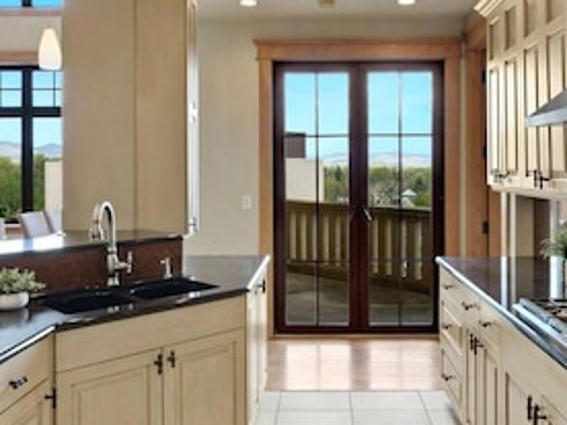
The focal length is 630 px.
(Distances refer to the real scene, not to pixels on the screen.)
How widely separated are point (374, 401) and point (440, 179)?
2.20 m

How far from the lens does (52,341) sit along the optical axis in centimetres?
238

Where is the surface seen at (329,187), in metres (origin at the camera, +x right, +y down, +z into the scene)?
(0.41, -0.22, 5.52)

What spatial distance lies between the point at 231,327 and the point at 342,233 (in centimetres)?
263

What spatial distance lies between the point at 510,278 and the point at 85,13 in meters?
2.99

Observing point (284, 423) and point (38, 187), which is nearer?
point (284, 423)

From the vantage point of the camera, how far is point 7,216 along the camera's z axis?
29.3 ft

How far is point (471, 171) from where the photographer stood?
5.28m

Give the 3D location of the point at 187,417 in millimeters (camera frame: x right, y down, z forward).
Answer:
(-417, 907, 2853)

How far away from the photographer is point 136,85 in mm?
4021

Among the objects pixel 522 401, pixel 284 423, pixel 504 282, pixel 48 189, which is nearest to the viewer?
pixel 522 401

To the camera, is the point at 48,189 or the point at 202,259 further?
the point at 48,189

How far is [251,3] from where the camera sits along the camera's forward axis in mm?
4904

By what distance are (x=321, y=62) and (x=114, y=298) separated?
3149mm

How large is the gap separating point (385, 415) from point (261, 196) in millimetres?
2326

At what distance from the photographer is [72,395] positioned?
2.43 meters

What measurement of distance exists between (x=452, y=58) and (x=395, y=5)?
2.54ft

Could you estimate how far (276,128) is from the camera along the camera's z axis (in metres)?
5.50

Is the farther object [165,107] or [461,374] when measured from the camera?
[165,107]

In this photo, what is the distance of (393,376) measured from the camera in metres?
4.50

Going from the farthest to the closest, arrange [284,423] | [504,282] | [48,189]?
[48,189], [284,423], [504,282]

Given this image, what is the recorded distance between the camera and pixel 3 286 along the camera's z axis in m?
2.70

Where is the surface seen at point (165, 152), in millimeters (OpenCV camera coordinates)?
(-739, -379, 4039)
